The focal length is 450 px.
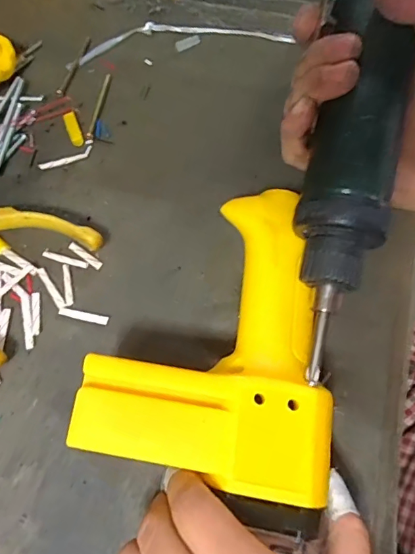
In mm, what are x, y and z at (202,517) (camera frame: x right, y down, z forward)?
(-3, 94, 177)

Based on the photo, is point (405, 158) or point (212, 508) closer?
point (212, 508)

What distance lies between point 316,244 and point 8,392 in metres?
0.184

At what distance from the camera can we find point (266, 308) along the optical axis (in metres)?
0.232

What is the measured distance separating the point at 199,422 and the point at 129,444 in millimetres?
32

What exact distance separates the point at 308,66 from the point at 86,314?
0.588 ft

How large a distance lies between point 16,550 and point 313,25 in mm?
301

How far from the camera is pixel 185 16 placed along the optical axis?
0.362 metres

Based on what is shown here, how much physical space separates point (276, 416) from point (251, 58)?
275 mm

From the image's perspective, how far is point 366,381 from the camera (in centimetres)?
26.3

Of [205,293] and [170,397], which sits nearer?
[170,397]

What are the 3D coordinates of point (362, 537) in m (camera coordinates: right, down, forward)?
(0.063, 0.109, 0.198)

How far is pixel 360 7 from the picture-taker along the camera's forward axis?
22.1 cm

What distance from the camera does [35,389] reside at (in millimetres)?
248

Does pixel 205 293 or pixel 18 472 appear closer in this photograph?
pixel 18 472

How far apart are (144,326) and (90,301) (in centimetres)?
3.7

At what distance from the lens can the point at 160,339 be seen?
26.2 centimetres

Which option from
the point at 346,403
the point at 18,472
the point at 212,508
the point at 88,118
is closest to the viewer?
the point at 212,508

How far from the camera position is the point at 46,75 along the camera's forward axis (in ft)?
1.117

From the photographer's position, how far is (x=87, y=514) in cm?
22.8

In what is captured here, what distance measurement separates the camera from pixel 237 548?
169 millimetres

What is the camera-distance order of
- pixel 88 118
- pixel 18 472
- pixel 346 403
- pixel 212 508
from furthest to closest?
pixel 88 118 → pixel 346 403 → pixel 18 472 → pixel 212 508

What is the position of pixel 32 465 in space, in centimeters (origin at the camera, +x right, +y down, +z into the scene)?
(-9.4, 10.1, 23.3)
